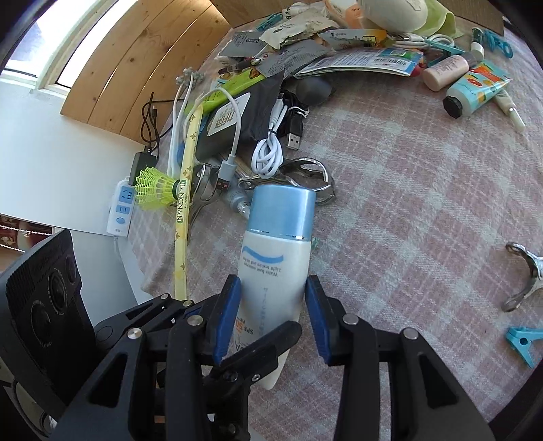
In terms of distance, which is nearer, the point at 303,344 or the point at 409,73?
the point at 409,73

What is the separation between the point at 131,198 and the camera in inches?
14.55

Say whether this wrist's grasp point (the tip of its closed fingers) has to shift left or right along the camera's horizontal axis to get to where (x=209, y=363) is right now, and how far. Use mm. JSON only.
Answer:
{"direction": "left", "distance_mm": 24}

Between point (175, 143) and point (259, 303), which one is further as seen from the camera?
point (175, 143)

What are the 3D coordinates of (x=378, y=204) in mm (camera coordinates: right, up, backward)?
(69, 14, -123)

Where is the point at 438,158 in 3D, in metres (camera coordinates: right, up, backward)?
(0.110, 0.045, -0.101)

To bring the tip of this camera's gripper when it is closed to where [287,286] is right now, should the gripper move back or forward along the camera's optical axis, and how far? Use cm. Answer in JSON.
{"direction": "back", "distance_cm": 2.5}

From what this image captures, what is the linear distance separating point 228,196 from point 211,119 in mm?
112

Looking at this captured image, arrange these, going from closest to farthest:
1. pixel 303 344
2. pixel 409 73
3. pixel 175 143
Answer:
pixel 409 73 < pixel 303 344 < pixel 175 143

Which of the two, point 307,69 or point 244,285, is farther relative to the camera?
point 307,69

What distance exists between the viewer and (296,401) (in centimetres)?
12.6

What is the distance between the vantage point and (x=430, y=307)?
0.09 metres

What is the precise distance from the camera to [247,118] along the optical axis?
156 millimetres

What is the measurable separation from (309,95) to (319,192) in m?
0.09

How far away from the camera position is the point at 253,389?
149 millimetres

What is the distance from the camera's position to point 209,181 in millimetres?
178

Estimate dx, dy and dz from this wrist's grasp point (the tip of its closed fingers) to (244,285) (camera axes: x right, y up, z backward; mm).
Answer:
(-16, 3, 17)

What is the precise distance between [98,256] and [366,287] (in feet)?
1.95

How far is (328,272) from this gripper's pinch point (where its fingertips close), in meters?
0.04

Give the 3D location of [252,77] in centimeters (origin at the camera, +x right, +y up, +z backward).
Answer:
(-2.2, 16.8, -19.1)

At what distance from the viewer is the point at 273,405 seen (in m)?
0.14

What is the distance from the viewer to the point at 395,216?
0.12m

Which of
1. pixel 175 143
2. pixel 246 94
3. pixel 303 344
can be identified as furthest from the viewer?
pixel 175 143

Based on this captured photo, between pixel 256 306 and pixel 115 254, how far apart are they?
540 mm

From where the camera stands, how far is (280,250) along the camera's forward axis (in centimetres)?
10.3

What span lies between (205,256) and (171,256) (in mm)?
69

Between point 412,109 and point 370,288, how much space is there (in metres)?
0.14
